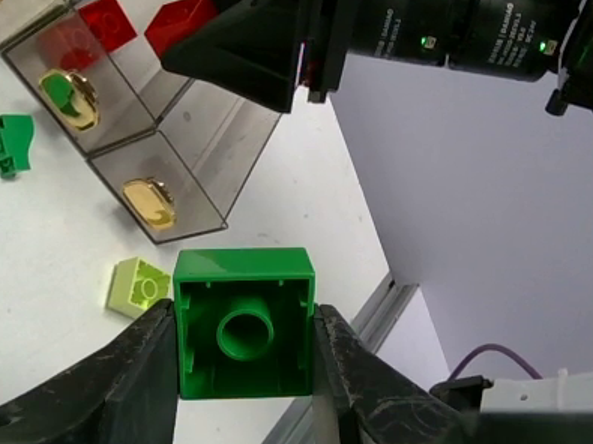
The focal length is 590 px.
Relative to the camera, pixel [102, 296] sits at a depth of 366 mm.
Pixel [442, 168] sits 742 mm from the camera.
In the real scene, pixel [533, 269] and pixel [538, 395] are separated by 304 mm, point to point.
The z-distance from the camera to pixel [71, 255] is 352 mm.
